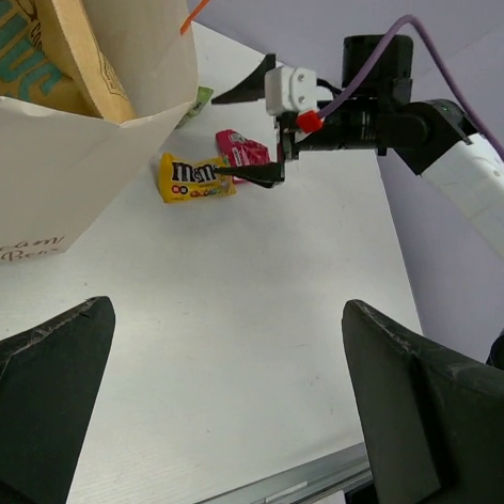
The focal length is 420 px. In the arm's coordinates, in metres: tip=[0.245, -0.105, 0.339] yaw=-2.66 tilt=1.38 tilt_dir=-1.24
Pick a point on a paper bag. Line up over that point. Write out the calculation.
Paper bag: pixel (21, 175)
Going straight down, the gripper lands at: (14, 395)
Error right in the picture ≈ -0.061 m
Error up in the picture ≈ 0.104 m
Picture right, in the arm's axes = (cos(yaw), sin(yaw)) = (cos(-2.66), sin(-2.66)) = (-0.886, -0.463)
Picture up, in the arm's axes = (-sin(yaw), cos(yaw)) = (0.463, -0.886)
Move = error right · picture right + error up · picture up = -0.061 · (-0.886, -0.463) + 0.104 · (0.463, -0.886) = (0.102, -0.064) m
Target = tip + move = (0.245, -0.105) + (0.102, -0.064) = (0.347, -0.169) m
Length of the move = √(0.102² + (-0.064)²) = 0.120 m
Already lined up (within 0.02 m)? 0.120 ≥ 0.02, so no
